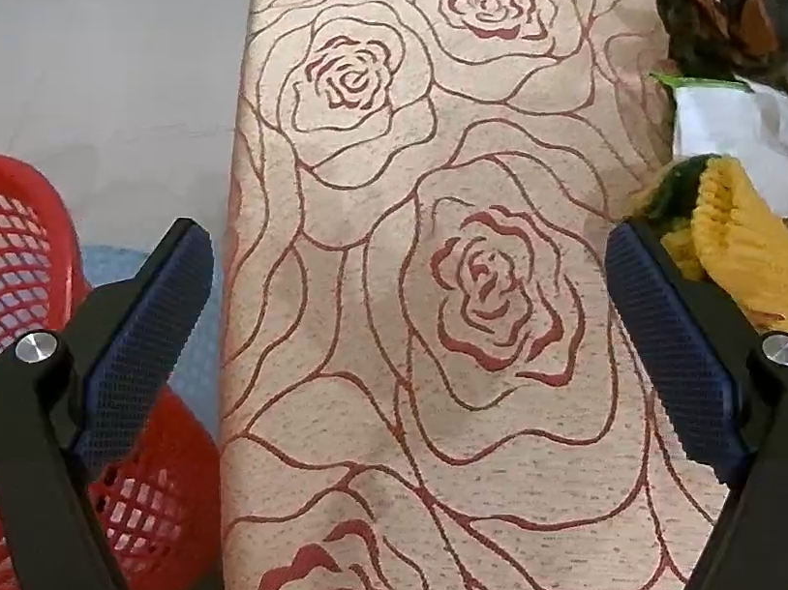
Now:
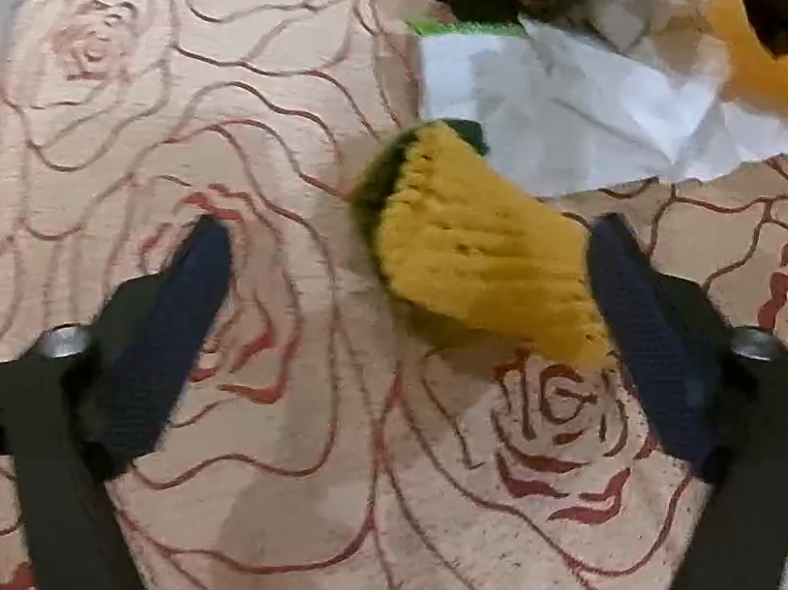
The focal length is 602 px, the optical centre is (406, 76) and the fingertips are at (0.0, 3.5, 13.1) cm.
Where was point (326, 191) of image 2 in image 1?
[595, 214]
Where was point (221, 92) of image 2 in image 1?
[487, 126]
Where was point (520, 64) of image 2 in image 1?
[746, 113]
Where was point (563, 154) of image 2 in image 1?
[778, 186]
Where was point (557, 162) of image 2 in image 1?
[774, 193]
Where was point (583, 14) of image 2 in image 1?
[781, 73]
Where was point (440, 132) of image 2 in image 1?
[725, 162]
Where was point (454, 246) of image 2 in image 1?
[749, 251]
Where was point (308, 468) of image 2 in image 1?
[593, 438]
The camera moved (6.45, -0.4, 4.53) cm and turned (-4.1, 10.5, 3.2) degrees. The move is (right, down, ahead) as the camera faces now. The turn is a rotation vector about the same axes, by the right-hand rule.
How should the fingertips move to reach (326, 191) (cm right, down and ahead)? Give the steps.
Same point in image 1: (595, 214)
Lens distortion: too large to triangulate
Depth by eye ≈ 20.8 cm
Right of the camera = (x - centre x) × depth / focal length = (326 - 406) × 20.8 / 602 = -2.8 cm
Down from the camera = (y - centre y) × depth / focal length = (191 - 76) × 20.8 / 602 = 4.0 cm
Offset = (right, down, depth) - fingertips = (-2.8, 4.0, 20.8) - (0.0, 3.5, 13.1) = (-2.8, 0.5, 7.7) cm
If I closed now, would that point be between the fingertips? no
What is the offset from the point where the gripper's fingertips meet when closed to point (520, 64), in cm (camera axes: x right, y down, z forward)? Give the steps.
Same point in image 1: (746, 113)
Lens distortion: too large to triangulate
Depth by eye ≈ 20.8 cm
Right of the camera = (x - centre x) × depth / focal length = (520 - 406) × 20.8 / 602 = 3.9 cm
Down from the camera = (y - centre y) × depth / focal length = (64 - 76) × 20.8 / 602 = -0.4 cm
Offset = (right, down, depth) - fingertips = (3.9, -0.4, 20.8) - (0.0, 3.5, 13.1) = (3.9, -3.9, 7.7) cm
If I closed now, would that point be between the fingertips? no
